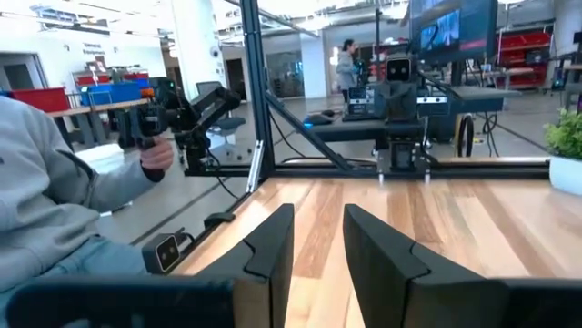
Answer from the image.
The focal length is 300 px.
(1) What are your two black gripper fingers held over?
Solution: They are over the wooden tabletop.
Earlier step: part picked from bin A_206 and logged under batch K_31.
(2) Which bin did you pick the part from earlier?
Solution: Bin A_206
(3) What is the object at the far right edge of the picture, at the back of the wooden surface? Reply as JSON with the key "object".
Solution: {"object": "potted plant"}
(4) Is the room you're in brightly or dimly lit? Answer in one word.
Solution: Brightly
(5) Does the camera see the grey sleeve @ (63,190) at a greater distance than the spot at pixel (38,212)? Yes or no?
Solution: Yes.
